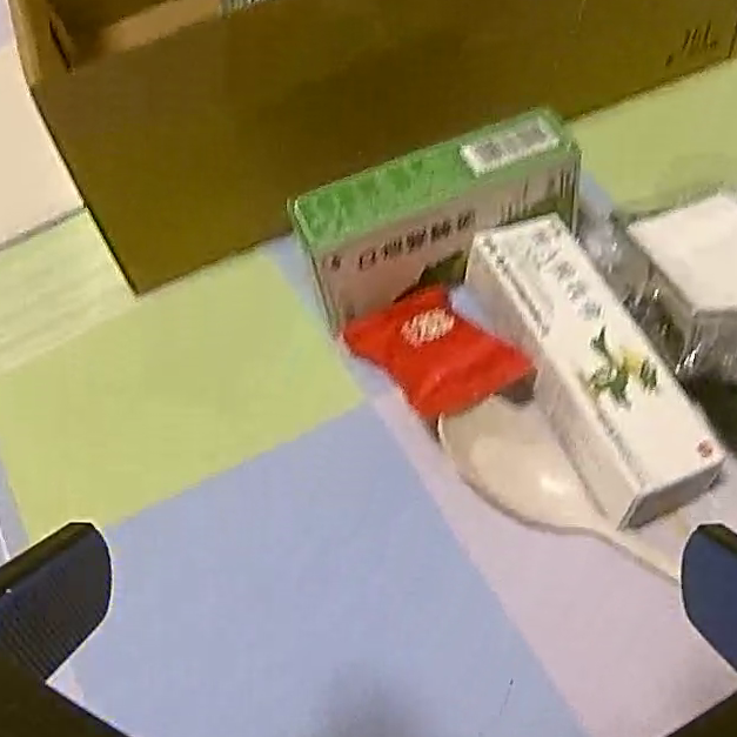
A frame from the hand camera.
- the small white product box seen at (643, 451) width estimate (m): 0.047
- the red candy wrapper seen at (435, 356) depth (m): 0.323
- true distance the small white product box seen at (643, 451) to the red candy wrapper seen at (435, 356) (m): 0.084
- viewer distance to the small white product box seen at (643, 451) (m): 0.288
